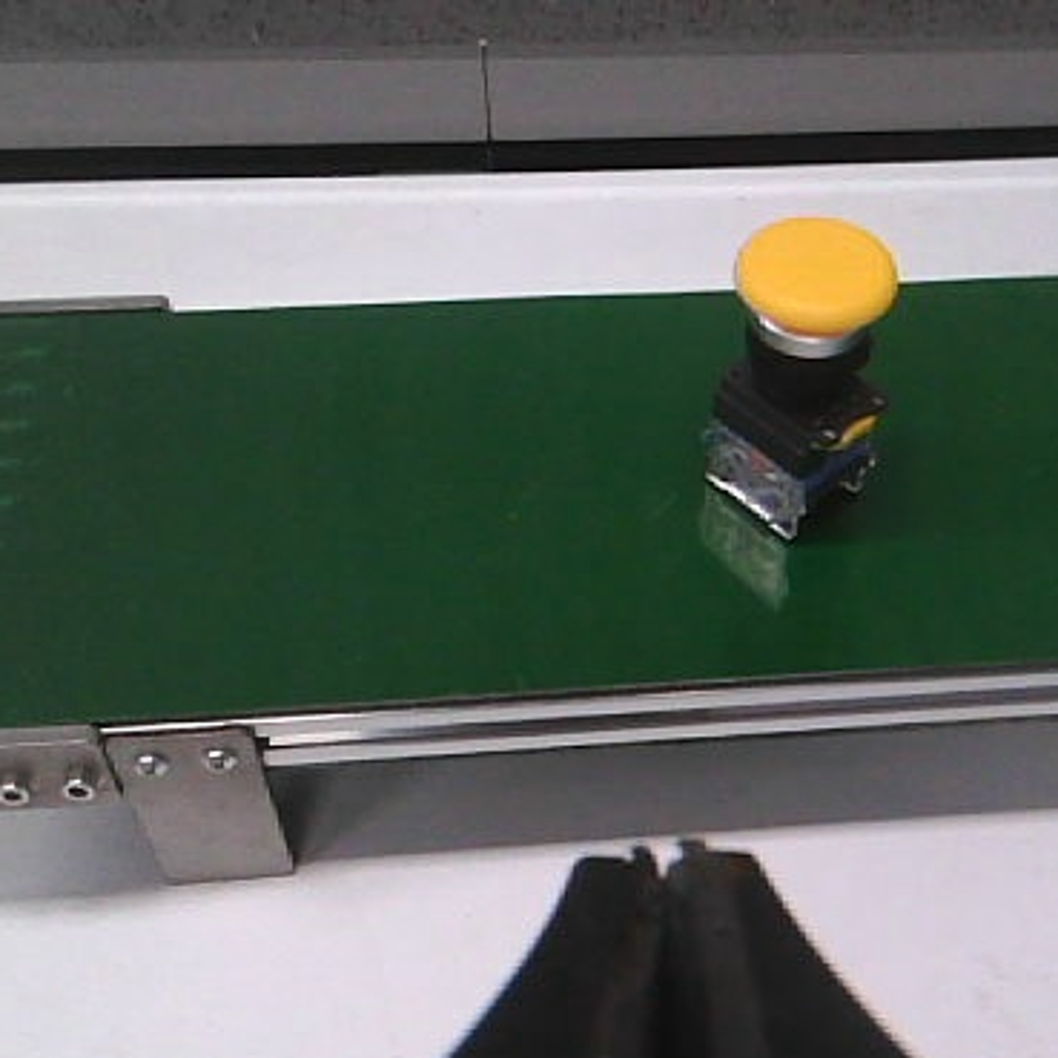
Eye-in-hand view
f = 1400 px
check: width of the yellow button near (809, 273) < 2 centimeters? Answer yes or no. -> No.
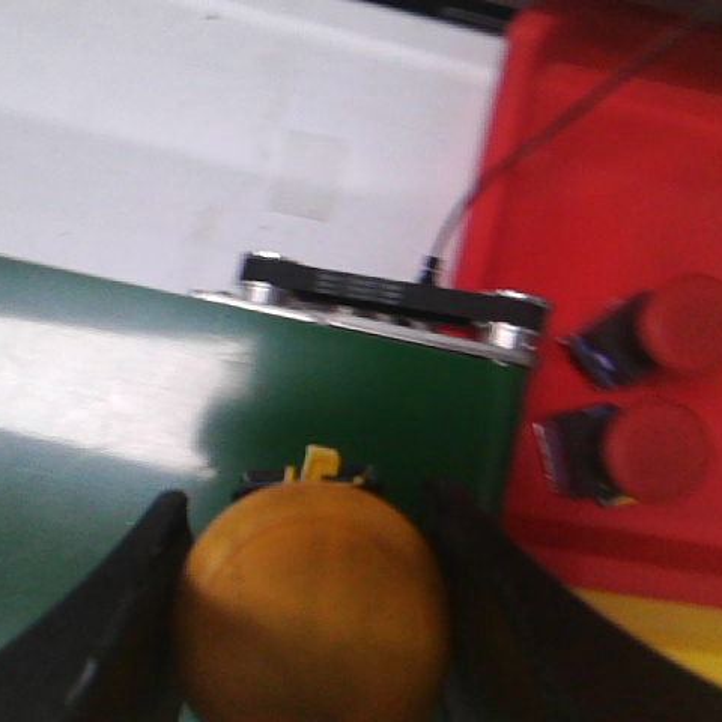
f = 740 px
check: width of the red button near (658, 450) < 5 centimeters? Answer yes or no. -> Yes.
